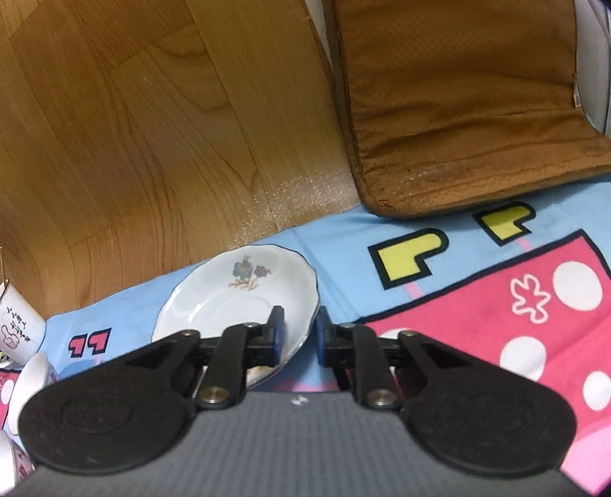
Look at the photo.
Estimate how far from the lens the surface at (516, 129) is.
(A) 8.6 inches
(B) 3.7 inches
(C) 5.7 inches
A
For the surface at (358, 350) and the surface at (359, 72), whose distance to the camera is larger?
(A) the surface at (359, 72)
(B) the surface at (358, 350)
A
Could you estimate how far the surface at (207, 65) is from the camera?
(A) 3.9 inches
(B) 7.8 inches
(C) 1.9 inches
B
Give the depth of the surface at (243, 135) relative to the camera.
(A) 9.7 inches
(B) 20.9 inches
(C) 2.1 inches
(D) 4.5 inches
A
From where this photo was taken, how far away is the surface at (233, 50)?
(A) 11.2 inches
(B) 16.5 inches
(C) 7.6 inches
C
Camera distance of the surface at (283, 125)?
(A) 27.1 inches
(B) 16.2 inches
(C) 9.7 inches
C
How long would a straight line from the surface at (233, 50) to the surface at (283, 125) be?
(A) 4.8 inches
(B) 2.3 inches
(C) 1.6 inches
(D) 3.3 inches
D
